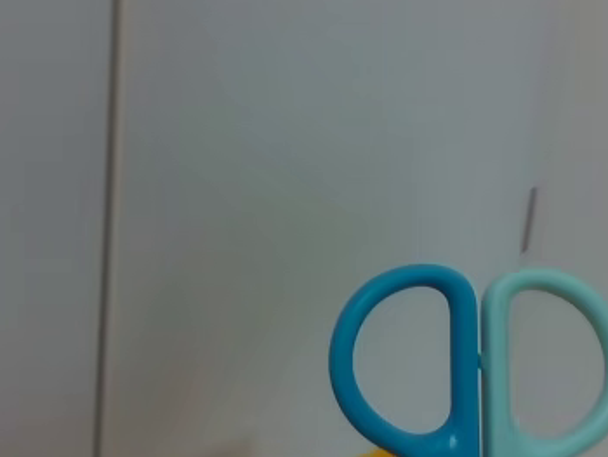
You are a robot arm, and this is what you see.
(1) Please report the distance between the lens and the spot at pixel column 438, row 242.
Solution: 23.8 inches
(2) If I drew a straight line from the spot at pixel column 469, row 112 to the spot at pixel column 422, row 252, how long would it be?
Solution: 3.3 inches
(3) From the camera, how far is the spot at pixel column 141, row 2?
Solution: 14.4 inches
